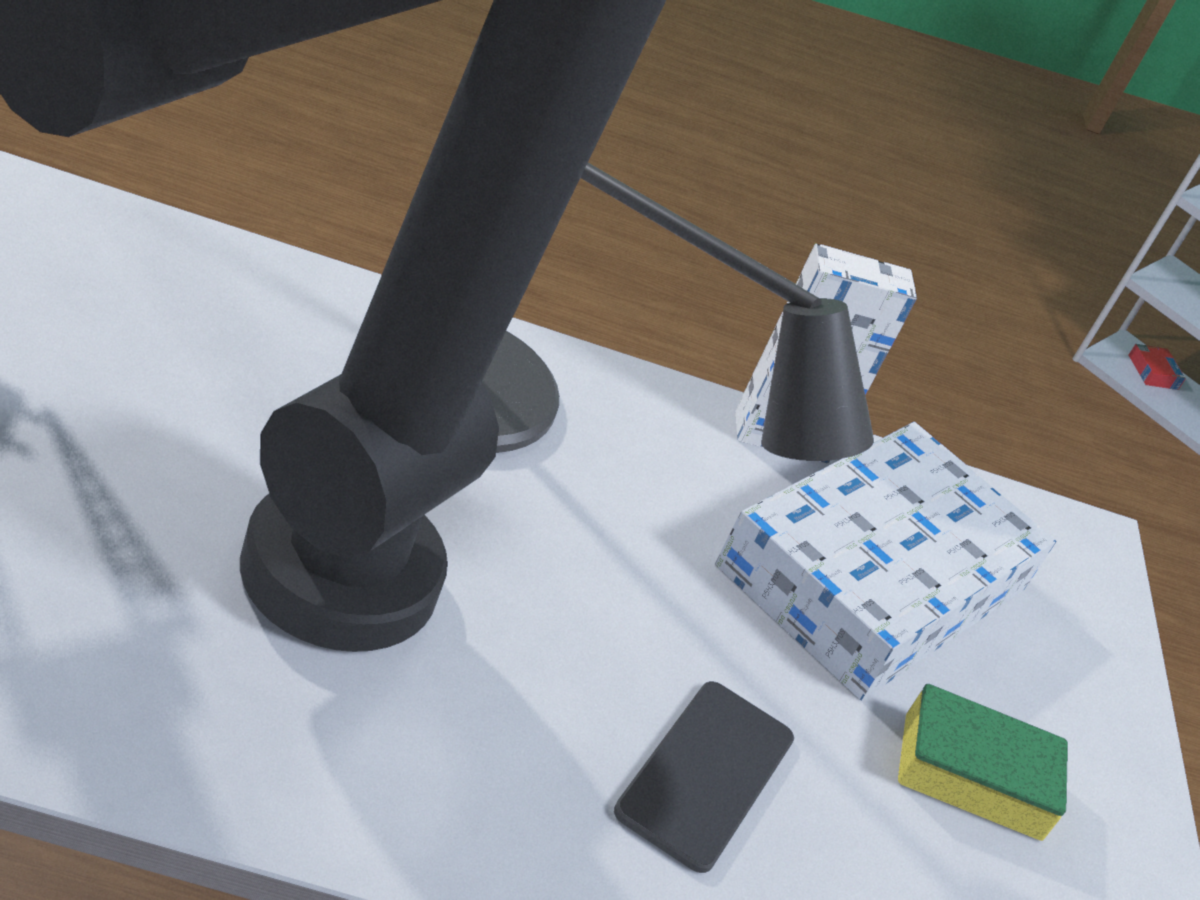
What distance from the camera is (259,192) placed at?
2854 mm

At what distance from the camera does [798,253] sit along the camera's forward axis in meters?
3.23

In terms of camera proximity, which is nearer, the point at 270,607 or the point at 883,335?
the point at 270,607

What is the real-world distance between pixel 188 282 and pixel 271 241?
0.317ft

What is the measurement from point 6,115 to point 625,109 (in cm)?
117.2

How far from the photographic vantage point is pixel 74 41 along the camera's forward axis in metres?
0.91

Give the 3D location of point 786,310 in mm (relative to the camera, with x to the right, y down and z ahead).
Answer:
(117, -87, 1113)

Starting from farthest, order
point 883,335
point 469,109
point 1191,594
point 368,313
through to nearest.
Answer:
point 1191,594, point 883,335, point 368,313, point 469,109

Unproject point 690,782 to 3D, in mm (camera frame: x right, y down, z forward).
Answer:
(59, 215, 1152)

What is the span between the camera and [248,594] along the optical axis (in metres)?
1.16

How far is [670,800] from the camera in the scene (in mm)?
1135

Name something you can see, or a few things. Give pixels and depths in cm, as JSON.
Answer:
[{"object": "phone", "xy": [704, 776], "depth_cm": 115.9}, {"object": "box", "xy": [883, 557], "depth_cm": 130.3}]

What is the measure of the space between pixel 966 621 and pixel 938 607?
7.2 centimetres

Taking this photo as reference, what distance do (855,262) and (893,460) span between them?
0.522 ft

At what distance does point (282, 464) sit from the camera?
109.6 cm

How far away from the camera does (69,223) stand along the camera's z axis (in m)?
1.39

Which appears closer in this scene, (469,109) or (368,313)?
(469,109)

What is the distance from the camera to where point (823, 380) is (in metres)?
1.11
